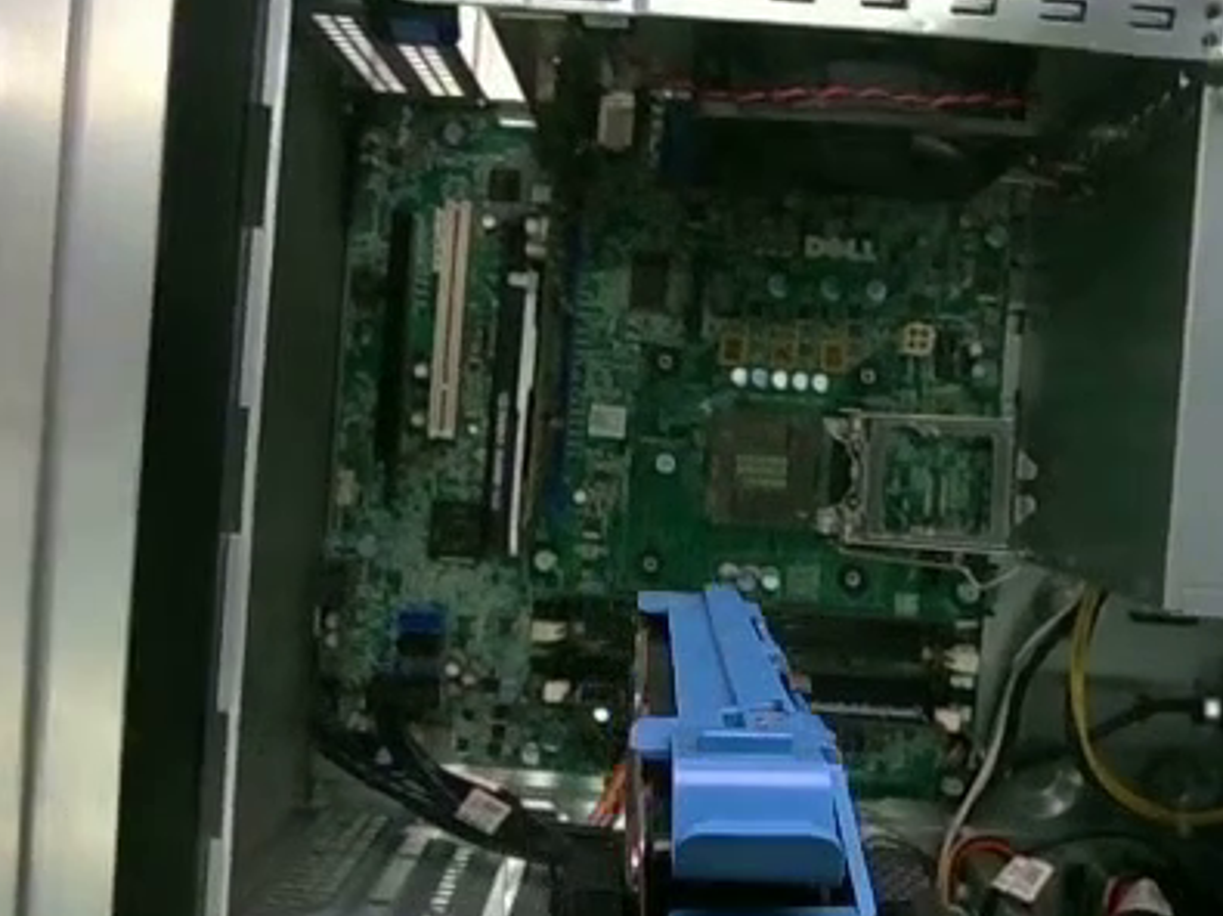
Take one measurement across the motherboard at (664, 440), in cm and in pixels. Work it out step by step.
True size: about 24.7 cm
Edge pixels: (338, 415), (1014, 467)
Size in the image = sqrt((1014 - 338)^2 + (467 - 415)^2) = 678 px
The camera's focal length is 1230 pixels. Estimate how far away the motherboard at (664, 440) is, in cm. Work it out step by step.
Distance = focal length * true size / size in the image = 1230 * 24.7 / 678 = 44.8 cm
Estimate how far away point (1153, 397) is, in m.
0.33
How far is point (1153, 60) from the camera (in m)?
0.30
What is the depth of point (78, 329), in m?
0.48
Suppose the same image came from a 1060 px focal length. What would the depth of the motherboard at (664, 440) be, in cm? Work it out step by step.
Distance = focal length * true size / size in the image = 1060 * 24.7 / 678 = 38.6 cm
